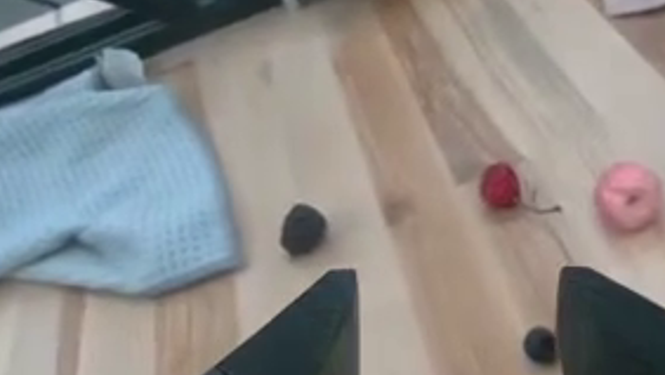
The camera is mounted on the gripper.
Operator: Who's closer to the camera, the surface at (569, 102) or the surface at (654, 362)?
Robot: The surface at (654, 362).
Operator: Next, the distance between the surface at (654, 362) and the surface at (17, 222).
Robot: 49.4cm.
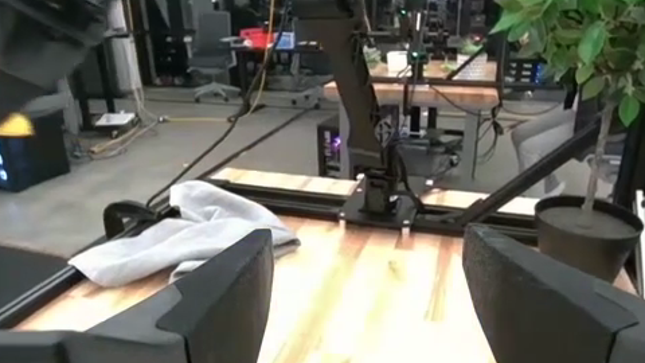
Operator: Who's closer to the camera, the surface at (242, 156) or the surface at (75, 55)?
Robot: The surface at (75, 55).
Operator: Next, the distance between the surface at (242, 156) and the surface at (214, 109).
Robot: 198.4cm.
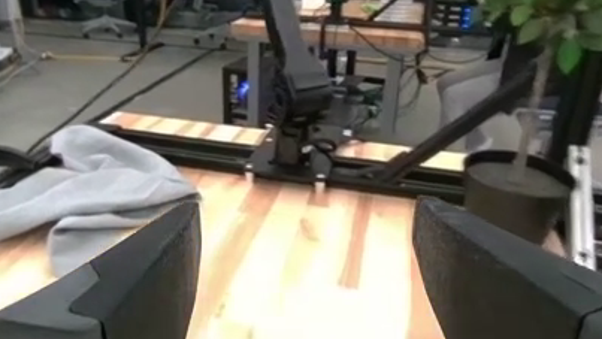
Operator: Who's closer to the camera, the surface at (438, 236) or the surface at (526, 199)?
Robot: The surface at (438, 236).
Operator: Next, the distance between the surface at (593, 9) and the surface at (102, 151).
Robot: 65.7cm.
